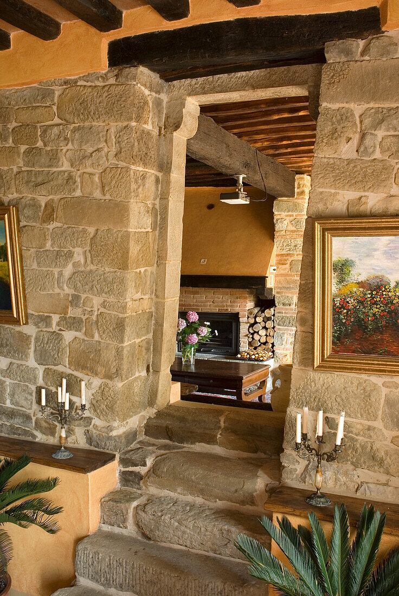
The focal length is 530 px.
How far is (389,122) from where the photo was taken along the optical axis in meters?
2.55

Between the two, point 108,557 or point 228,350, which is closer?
point 108,557

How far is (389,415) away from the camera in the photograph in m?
2.57

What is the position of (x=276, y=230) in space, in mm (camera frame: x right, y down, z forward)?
(1033, -910, 7121)

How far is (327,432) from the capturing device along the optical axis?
8.87ft

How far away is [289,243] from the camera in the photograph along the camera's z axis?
708 centimetres

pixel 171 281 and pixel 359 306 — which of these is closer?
pixel 359 306

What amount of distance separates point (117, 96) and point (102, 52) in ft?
0.93

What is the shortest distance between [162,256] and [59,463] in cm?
137

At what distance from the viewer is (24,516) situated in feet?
9.48

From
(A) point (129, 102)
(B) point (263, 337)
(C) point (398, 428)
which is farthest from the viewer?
(B) point (263, 337)

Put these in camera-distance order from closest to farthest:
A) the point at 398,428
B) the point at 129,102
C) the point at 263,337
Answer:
1. the point at 398,428
2. the point at 129,102
3. the point at 263,337

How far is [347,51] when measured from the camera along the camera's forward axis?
8.57 ft

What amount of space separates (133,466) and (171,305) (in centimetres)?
102

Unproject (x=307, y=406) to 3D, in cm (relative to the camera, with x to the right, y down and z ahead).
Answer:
(55, 56, 272)

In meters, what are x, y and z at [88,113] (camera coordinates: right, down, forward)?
(-0.66, -1.10, 3.17)

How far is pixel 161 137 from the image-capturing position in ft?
11.0

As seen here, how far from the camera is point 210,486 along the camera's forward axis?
2.95 metres

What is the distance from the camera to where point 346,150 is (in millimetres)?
2645

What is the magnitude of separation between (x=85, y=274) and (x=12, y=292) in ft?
1.79

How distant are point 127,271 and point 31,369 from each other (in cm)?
95

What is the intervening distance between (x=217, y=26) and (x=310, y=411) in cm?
211
